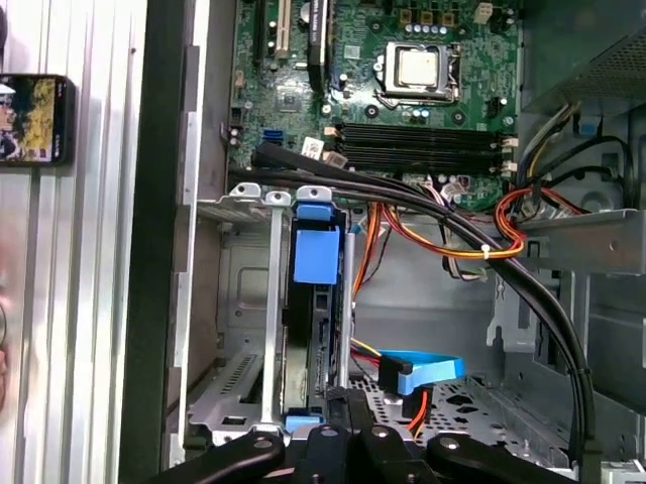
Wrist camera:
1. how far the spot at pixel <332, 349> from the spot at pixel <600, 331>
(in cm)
roughly 22.0 cm
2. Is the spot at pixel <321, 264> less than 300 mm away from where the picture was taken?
Yes
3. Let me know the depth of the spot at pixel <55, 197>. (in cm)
Looks like 35.5 cm.
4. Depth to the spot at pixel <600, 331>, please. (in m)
The camera is 0.295 m from the spot at pixel <600, 331>.
